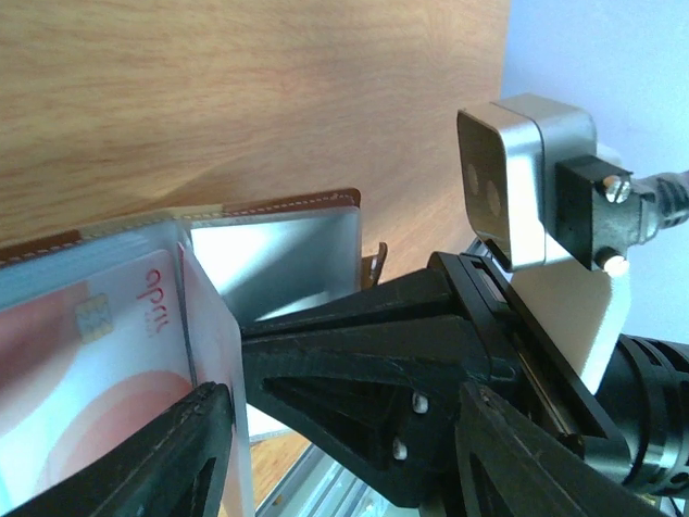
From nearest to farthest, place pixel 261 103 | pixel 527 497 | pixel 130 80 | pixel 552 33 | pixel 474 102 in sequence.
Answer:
pixel 527 497, pixel 130 80, pixel 261 103, pixel 474 102, pixel 552 33

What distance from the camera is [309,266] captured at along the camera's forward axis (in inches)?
6.02

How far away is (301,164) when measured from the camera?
19.0 cm

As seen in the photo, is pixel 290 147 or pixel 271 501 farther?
pixel 271 501

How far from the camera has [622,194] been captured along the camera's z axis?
8.7 centimetres

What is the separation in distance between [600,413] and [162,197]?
0.135 metres

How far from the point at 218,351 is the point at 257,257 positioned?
40 millimetres

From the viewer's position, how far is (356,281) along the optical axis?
0.167 m

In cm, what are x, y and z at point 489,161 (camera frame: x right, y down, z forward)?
(3.9, -2.6, 11.4)

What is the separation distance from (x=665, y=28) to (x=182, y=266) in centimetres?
58.2

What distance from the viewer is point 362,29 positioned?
8.41 inches

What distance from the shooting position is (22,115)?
0.308 feet

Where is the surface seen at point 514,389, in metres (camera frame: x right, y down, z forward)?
(0.047, 0.036, 0.118)

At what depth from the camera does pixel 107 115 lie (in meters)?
0.110

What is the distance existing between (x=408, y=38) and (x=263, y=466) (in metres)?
0.258

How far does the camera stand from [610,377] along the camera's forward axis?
0.134 meters

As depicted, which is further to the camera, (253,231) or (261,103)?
(261,103)

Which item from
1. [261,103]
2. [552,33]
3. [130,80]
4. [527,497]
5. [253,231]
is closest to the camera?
[527,497]

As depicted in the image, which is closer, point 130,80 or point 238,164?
point 130,80

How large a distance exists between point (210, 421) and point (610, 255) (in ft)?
0.306

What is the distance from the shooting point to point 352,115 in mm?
222

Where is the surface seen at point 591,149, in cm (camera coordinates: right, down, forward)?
(5.8, -2.6, 9.9)

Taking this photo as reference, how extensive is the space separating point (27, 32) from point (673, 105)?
1.998ft
